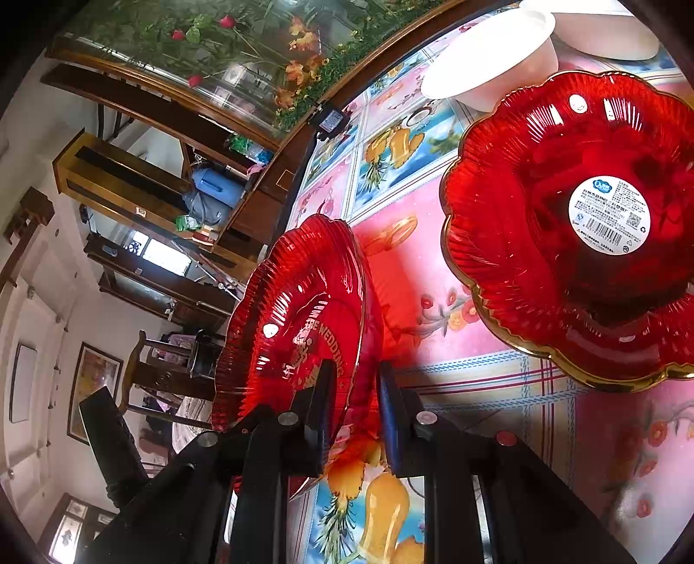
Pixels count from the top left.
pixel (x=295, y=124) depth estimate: 44.0 in.
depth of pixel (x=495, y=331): 3.1 in.
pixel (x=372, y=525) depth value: 4.0 in.
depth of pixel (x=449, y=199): 4.6 in.
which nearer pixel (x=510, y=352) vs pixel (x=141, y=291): Pixel (x=510, y=352).
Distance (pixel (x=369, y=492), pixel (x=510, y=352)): 3.9 in.
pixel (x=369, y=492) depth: 4.5 in.
